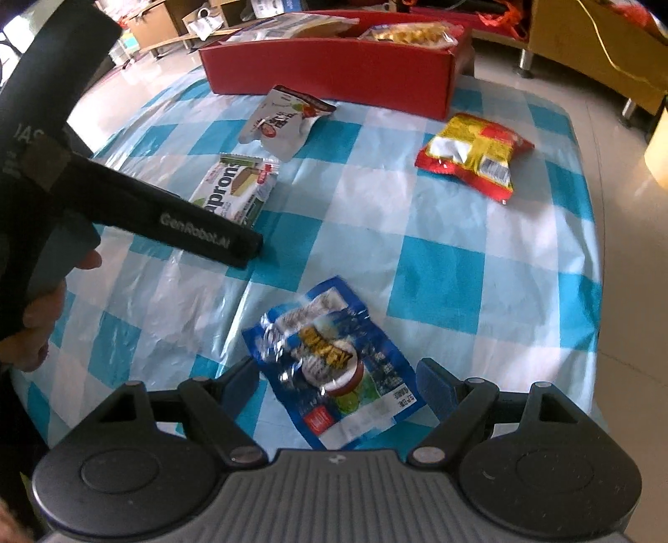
distance between point x=399, y=199 and the blue pouch seen at x=329, y=363: 12.9 cm
the blue pouch seen at x=329, y=363 camera depth: 14.0 cm
3D dist point x=577, y=217 to point x=110, y=152: 51.7 cm
